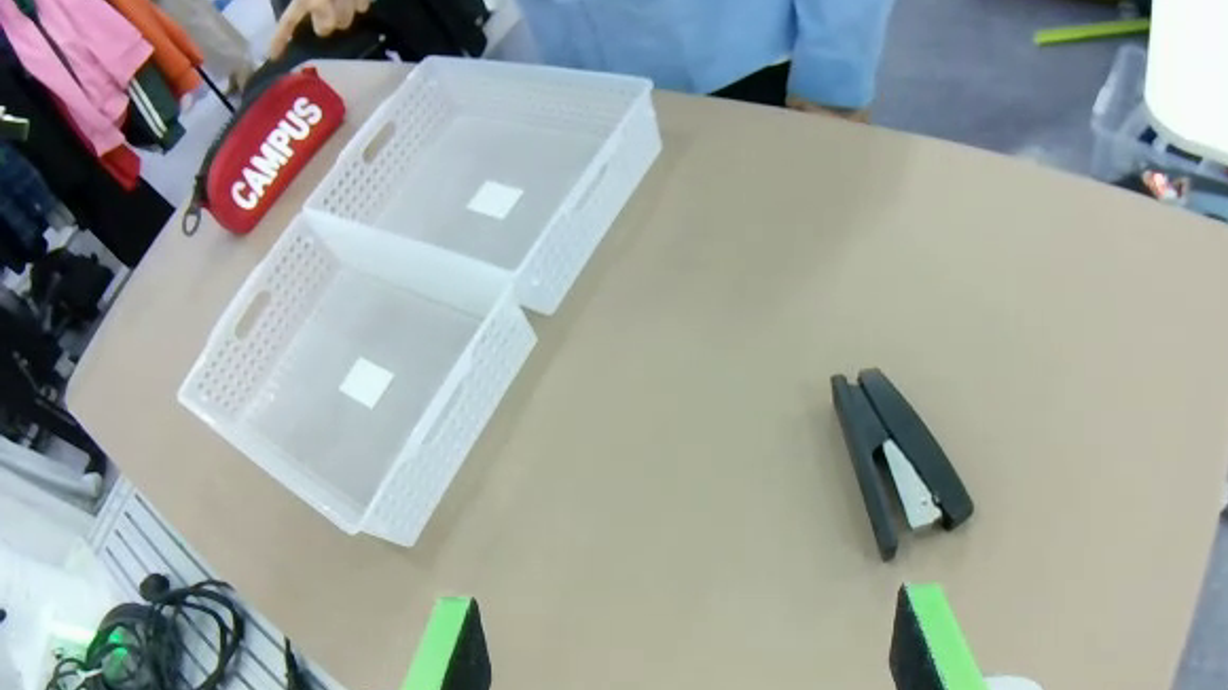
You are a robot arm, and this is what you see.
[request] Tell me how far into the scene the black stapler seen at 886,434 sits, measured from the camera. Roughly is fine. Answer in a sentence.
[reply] The range from the camera to the black stapler seen at 886,434 is 47 centimeters.
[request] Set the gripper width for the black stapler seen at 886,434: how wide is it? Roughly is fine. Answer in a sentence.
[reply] The black stapler seen at 886,434 is roughly 5 centimeters across.
